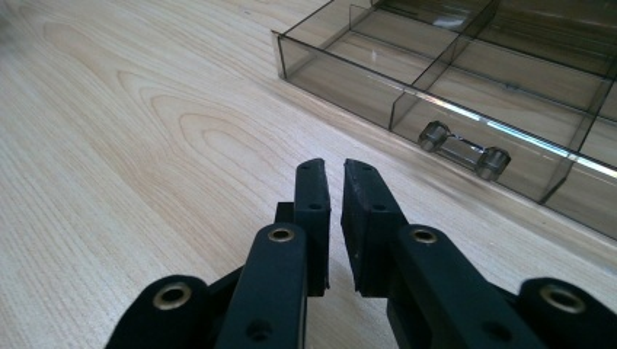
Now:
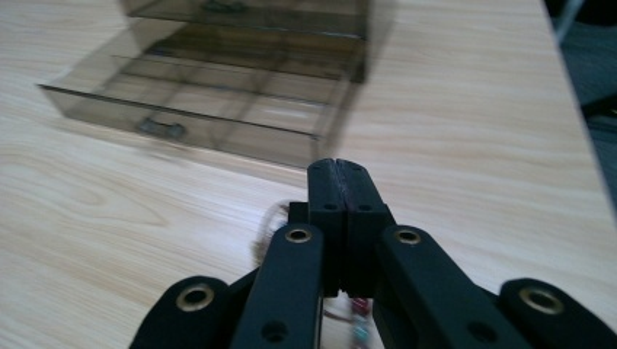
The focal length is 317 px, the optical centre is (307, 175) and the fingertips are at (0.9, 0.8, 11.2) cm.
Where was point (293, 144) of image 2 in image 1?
out of view
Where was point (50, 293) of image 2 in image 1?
out of view
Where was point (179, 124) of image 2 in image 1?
[503, 150]
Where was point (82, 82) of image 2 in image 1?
[310, 36]
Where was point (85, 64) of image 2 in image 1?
[318, 15]
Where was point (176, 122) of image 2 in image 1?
[494, 145]
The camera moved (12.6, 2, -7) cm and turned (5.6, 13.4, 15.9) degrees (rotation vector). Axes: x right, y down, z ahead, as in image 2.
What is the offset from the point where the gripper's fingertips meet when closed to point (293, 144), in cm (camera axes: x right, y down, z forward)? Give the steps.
In image 1: out of view, so can't triangulate
Depth by eye ≈ 18.5 cm
Right of the camera = (x - centre x) * depth / focal length = (293 - 307) * 18.5 / 317 = -0.8 cm
Down from the camera = (y - centre y) * depth / focal length = (144 - 175) * 18.5 / 317 = -1.8 cm
Offset = (right, down, depth) - fingertips = (-0.8, -1.8, 18.5) - (0.9, 0.8, 11.2) = (-1.7, -2.6, 7.3) cm
Would the fingertips close on that exact spot? no
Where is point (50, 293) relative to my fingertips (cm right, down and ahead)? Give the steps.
In image 1: out of view, so can't triangulate
Depth by eye ≈ 15.5 cm
Right of the camera = (x - centre x) * depth / focal length = (50 - 307) * 15.5 / 317 = -12.6 cm
Down from the camera = (y - centre y) * depth / focal length = (293 - 175) * 15.5 / 317 = 5.8 cm
Offset = (right, down, depth) - fingertips = (-12.6, 5.8, 15.5) - (0.9, 0.8, 11.2) = (-13.5, 5.0, 4.3) cm
Would the fingertips close on that exact spot? no
